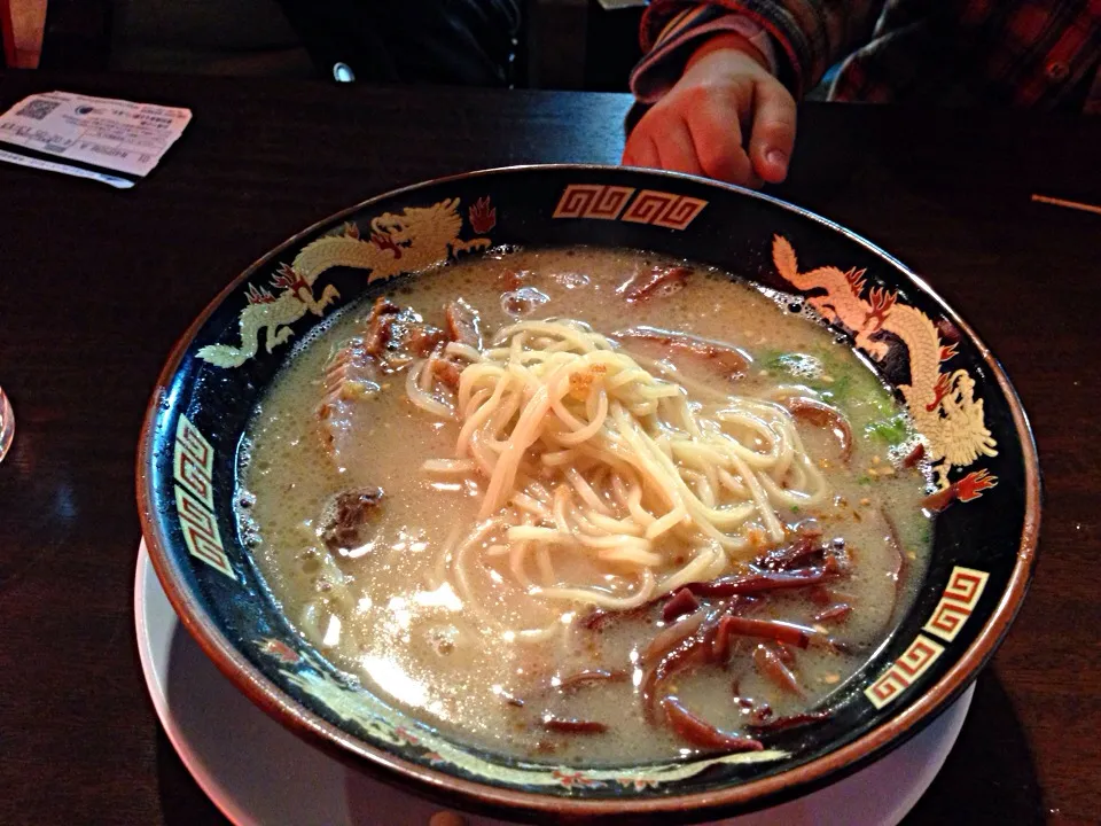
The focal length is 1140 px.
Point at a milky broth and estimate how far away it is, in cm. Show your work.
Position in the image: (421, 517)
Edge pixels: (255, 546), (926, 483)
Size in the image = sqrt((926 - 255)^2 + (546 - 483)^2) = 674 px
Actual size ≈ 16.0 cm
Distance from the camera = focal length * actual size / size in the image = 1140 * 16.0 / 674 = 27.1 cm
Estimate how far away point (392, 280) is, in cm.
33.2
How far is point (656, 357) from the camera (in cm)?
32.0
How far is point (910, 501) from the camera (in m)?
0.279
